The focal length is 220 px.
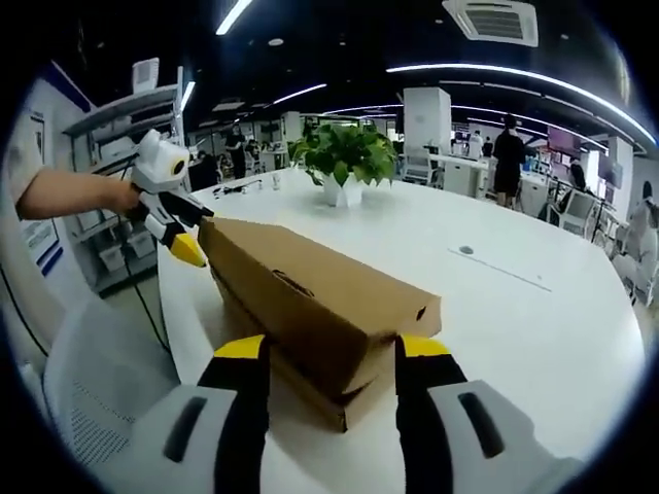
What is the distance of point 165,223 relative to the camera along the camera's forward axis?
0.618ft

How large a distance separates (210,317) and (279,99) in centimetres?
660.3

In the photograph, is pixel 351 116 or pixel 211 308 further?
pixel 351 116

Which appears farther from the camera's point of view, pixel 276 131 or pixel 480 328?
pixel 276 131

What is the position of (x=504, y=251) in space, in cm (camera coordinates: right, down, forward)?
(45.9, 2.1, 43.8)

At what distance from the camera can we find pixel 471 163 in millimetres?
2584

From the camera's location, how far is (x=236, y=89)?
12.961 ft

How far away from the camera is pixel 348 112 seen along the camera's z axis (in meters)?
5.94

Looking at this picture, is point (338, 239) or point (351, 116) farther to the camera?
point (351, 116)

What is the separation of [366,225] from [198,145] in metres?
6.87

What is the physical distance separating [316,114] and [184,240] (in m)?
7.02

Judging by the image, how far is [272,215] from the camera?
735mm

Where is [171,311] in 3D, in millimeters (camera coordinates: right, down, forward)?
(-298, 127, 313)

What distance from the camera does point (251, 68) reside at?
3039 millimetres

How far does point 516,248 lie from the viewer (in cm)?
44.4

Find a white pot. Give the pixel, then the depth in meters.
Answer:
[344, 192], 0.738 meters

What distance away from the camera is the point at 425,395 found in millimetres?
54

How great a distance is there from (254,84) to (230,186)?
445.9 cm
